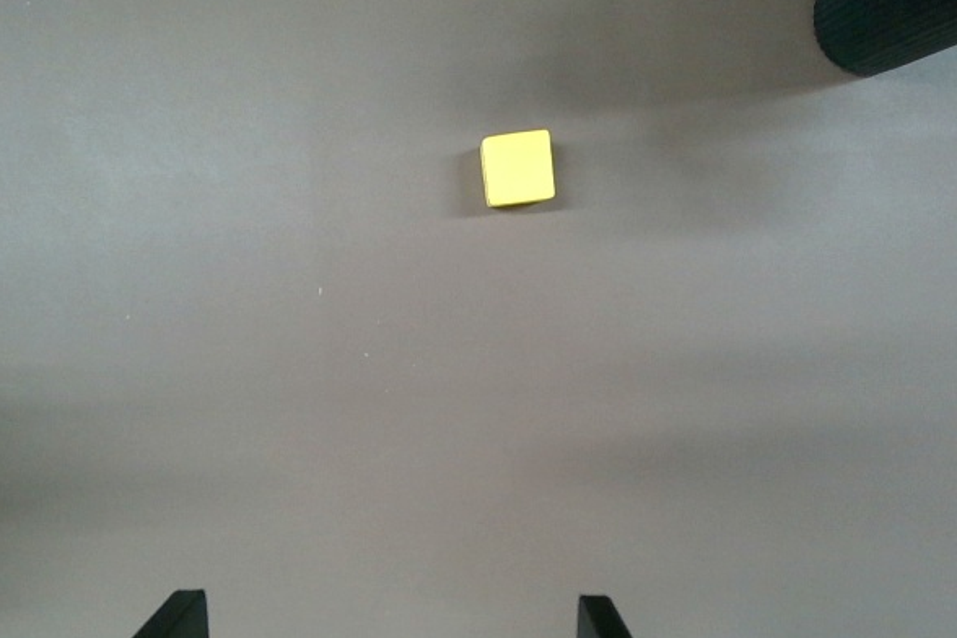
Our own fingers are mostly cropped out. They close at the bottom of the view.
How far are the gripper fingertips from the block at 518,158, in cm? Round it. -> about 38 cm
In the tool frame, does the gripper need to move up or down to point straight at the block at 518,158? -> up
